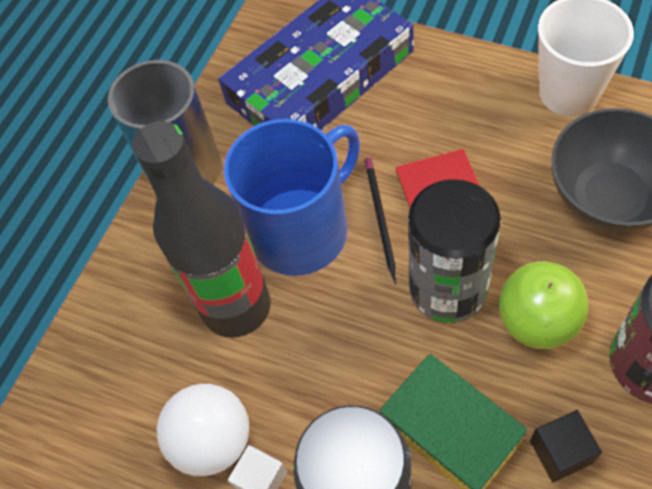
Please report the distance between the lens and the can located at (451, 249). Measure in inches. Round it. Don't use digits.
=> twenty-two inches
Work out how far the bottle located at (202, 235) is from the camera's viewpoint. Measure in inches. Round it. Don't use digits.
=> twenty-one inches
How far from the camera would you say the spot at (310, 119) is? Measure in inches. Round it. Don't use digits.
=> twenty-nine inches
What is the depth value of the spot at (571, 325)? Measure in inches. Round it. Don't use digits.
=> twenty-three inches
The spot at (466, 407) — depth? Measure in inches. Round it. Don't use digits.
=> twenty-three inches
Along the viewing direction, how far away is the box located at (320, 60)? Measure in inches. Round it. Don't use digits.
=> thirty inches
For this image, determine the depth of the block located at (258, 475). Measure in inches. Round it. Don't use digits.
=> twenty-three inches
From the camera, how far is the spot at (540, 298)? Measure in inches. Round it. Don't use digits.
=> twenty-three inches
